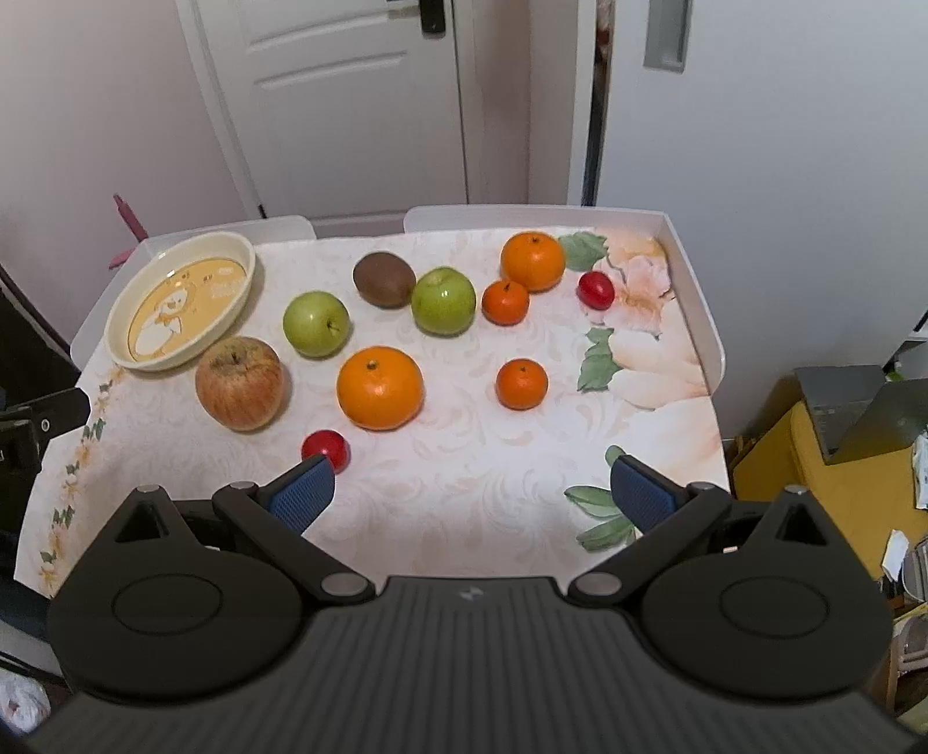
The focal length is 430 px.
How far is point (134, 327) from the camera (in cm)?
39.0
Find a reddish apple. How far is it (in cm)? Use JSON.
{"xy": [240, 382], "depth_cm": 27.4}
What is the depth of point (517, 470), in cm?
28.5
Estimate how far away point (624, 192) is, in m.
0.467
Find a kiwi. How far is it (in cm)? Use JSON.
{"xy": [383, 279], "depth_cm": 36.9}
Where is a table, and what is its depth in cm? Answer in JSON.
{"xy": [476, 464], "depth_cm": 28.9}
